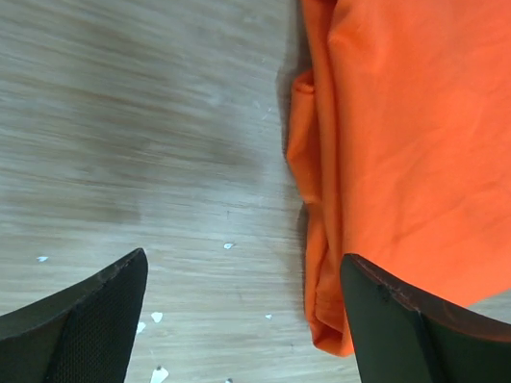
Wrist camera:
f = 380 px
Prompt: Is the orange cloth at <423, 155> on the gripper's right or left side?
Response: right

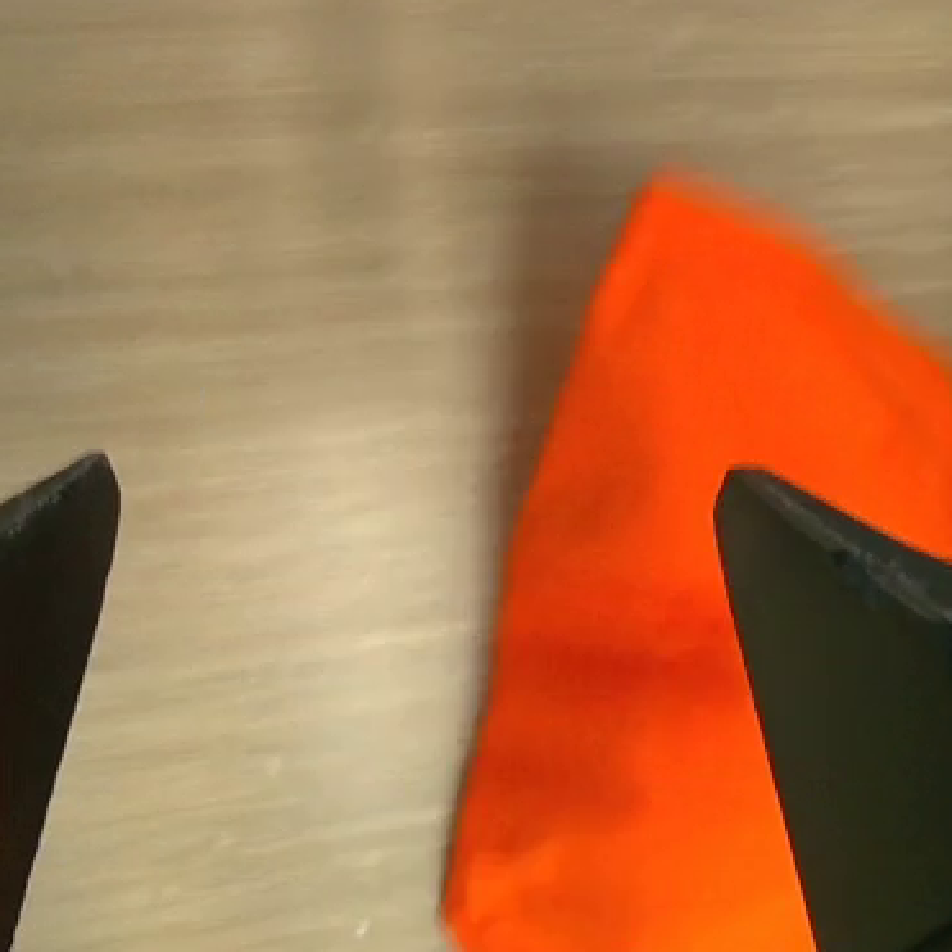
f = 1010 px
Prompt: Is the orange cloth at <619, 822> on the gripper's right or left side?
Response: right

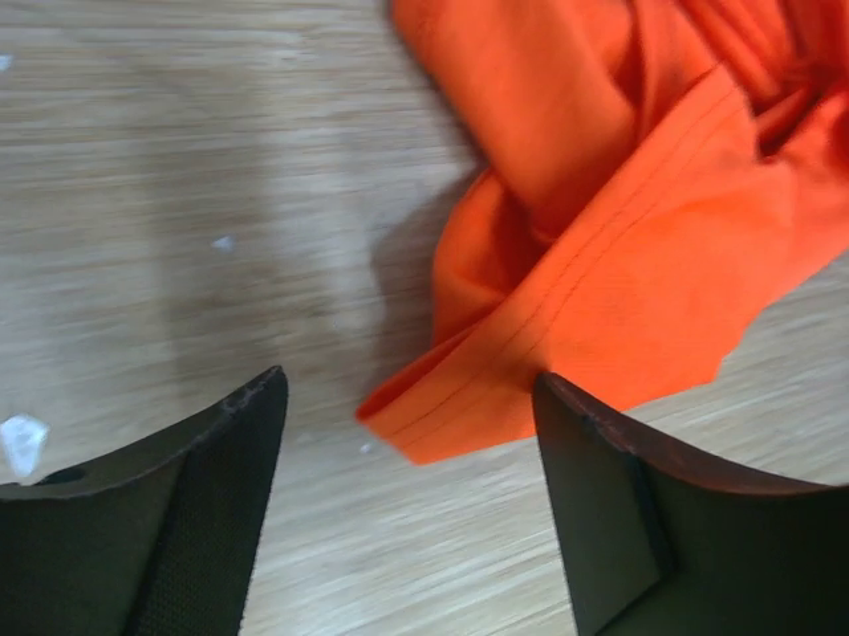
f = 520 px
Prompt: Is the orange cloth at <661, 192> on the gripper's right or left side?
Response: right

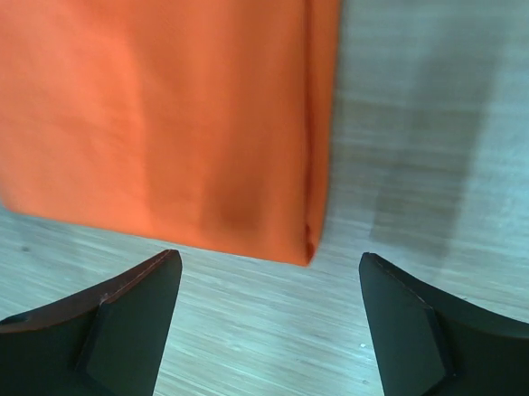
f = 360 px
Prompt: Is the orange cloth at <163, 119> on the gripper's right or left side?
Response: left

